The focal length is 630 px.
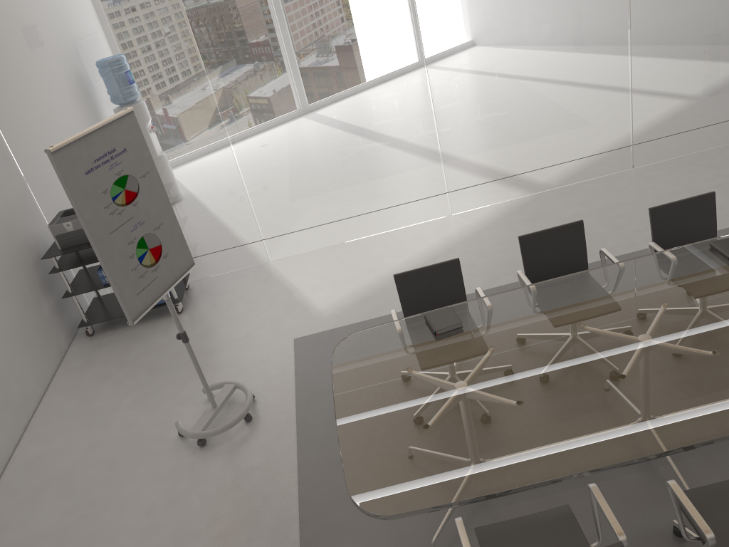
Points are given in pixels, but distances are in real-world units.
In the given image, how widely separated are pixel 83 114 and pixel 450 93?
3258mm

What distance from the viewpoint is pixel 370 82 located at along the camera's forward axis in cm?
565

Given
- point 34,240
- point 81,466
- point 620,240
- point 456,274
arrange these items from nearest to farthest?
point 456,274, point 81,466, point 620,240, point 34,240

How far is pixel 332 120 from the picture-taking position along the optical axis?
5.76 metres

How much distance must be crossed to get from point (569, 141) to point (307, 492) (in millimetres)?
4260

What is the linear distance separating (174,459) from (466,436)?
7.33 feet

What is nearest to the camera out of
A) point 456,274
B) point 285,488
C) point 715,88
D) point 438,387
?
point 438,387

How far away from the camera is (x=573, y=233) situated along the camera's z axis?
13.1ft

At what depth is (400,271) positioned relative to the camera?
5577 mm

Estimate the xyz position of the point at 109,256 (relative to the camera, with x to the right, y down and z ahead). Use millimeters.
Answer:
(-1395, -95, 3450)

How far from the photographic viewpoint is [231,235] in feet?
20.2

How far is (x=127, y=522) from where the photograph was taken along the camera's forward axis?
3710 millimetres

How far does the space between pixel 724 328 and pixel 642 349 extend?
0.39 metres

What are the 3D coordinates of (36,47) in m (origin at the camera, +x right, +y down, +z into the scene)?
(-2.70, -1.86, 5.21)

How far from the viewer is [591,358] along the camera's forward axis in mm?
2955

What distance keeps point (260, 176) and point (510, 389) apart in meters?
3.75

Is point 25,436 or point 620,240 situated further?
point 620,240

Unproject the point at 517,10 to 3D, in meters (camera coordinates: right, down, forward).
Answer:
(1.34, -2.30, 5.51)

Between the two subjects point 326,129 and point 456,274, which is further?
point 326,129

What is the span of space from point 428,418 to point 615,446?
0.79m

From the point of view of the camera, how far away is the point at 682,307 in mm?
3131

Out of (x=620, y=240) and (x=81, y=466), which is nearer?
(x=81, y=466)

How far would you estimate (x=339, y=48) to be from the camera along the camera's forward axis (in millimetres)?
5487
